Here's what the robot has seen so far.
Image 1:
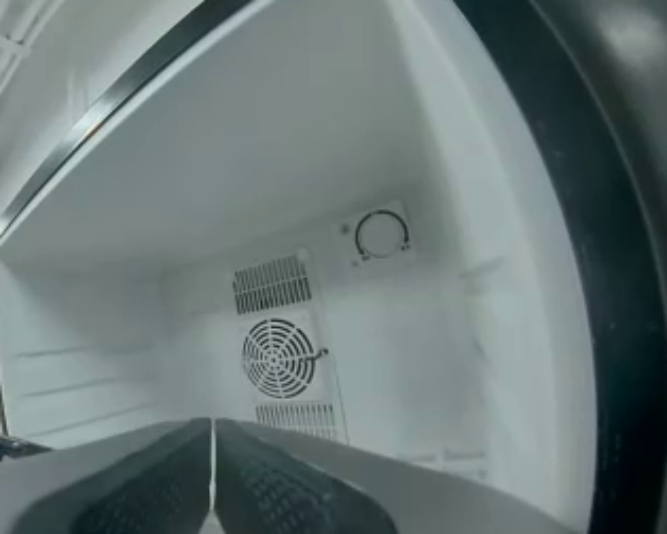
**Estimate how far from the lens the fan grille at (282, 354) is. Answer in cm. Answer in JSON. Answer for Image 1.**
{"result_cm": 30.8}

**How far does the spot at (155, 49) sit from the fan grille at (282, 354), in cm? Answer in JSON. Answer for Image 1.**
{"result_cm": 27.1}

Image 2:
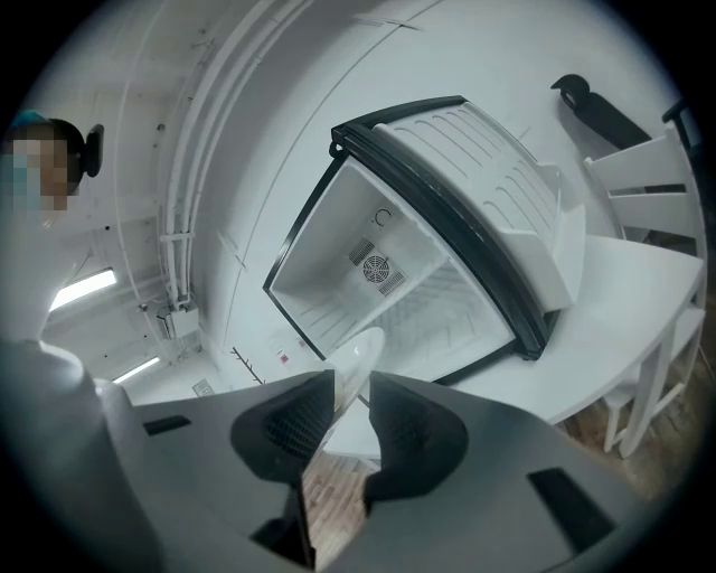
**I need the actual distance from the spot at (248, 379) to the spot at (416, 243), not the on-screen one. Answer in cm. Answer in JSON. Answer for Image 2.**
{"result_cm": 343.7}

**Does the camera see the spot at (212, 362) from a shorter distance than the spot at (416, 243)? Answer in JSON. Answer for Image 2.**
{"result": false}

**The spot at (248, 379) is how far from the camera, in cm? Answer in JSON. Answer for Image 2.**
{"result_cm": 252.8}

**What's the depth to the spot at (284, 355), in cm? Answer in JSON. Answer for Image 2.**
{"result_cm": 126.1}

